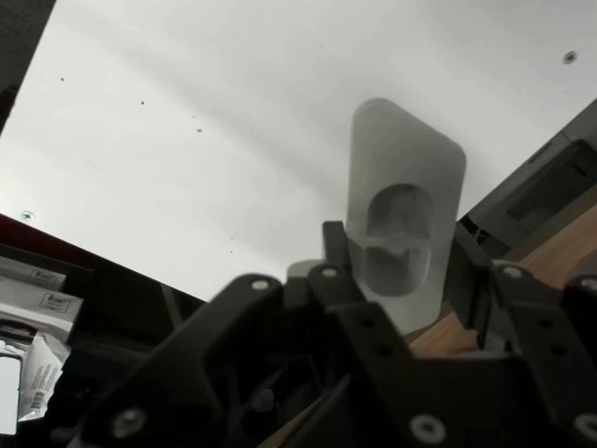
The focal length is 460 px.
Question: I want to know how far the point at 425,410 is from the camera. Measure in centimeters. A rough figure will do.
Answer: 7

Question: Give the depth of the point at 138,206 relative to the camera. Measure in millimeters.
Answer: 322

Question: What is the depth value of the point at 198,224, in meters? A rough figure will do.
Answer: 0.33

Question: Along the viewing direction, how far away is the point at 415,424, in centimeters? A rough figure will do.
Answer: 7

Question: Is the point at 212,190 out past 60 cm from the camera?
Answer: No.

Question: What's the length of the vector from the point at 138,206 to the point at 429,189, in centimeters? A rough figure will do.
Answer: 23

